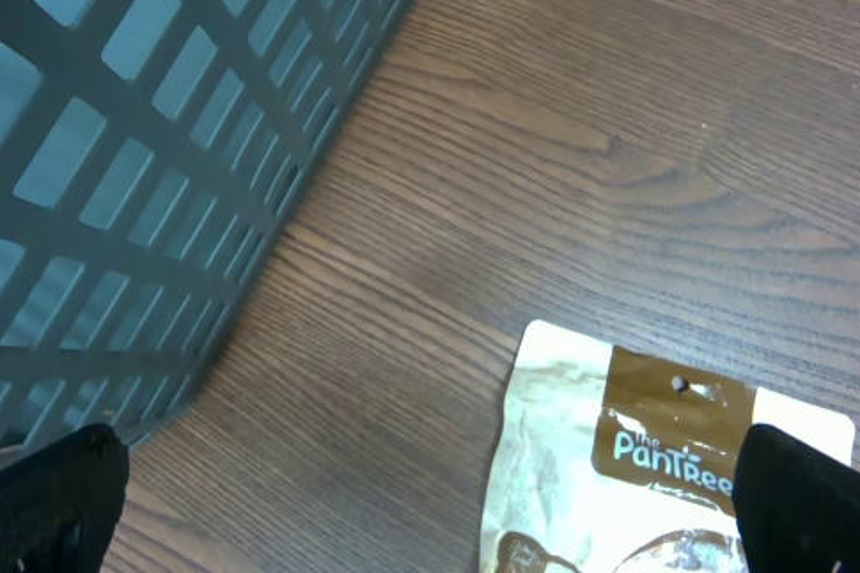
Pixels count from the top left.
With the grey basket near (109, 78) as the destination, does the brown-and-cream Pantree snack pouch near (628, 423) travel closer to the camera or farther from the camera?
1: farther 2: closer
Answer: 2
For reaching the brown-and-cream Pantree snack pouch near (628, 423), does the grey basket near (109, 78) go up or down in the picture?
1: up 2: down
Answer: 2
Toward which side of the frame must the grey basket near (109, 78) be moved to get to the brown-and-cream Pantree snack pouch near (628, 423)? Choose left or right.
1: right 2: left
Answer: 1
